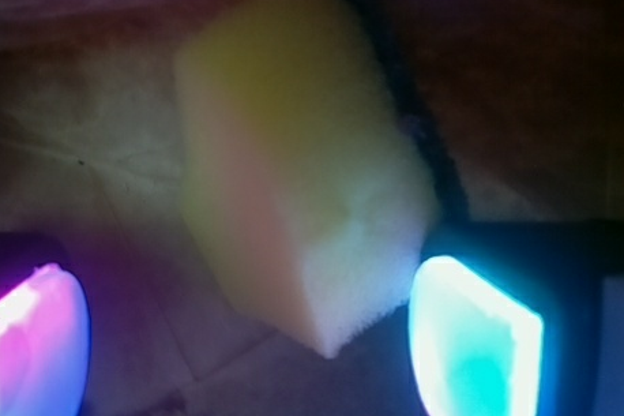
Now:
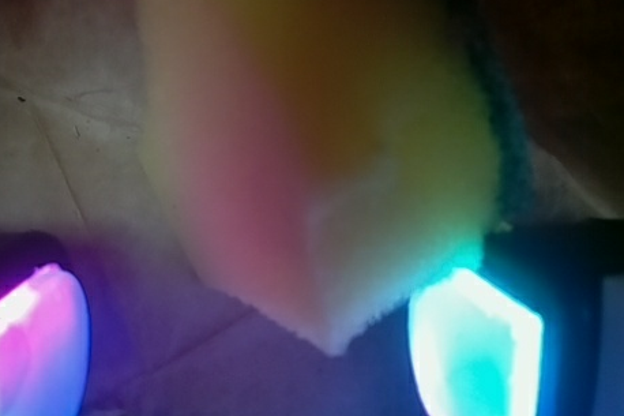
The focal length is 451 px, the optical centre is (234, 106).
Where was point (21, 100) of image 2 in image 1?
[80, 163]
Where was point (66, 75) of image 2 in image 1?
[116, 142]
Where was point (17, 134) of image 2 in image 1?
[79, 191]
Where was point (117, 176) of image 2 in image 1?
[161, 223]
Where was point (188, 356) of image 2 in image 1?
[224, 369]
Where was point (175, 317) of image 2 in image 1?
[212, 337]
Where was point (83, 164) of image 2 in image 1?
[133, 214]
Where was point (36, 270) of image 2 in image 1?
on the gripper
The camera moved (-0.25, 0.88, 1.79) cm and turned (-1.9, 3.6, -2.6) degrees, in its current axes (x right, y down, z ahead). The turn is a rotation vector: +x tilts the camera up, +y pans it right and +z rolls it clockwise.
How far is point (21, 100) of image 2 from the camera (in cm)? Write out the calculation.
Same point in image 1: (80, 163)
Lens distortion: small
Corrected for the turn = (80, 163) rotated by (1.9, -3.6, 2.6) degrees = (46, 141)
Parallax in y = 141 - 100 = 41 px
Pixels from centre = 141 - 106 = 35 px
Depth = (focal length * move down - pixels from centre * move ahead) / parallax = (451 * 0.88 - 35 * 1.79) / 41 = (396.88 - 62.65) / 41 = 334.23 / 41 = 8.2 cm
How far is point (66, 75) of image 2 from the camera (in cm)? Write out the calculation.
Same point in image 1: (116, 142)
Lens distortion: small
Corrected for the turn = (116, 142) rotated by (1.9, -3.6, 2.6) degrees = (84, 121)
Parallax in y = 121 - 75 = 46 px
Pixels from centre = 121 - 106 = 15 px
Depth = (focal length * move down - pixels from centre * move ahead) / parallax = (451 * 0.88 - 15 * 1.79) / 46 = (396.88 - 26.85) / 46 = 370.03 / 46 = 8.0 cm
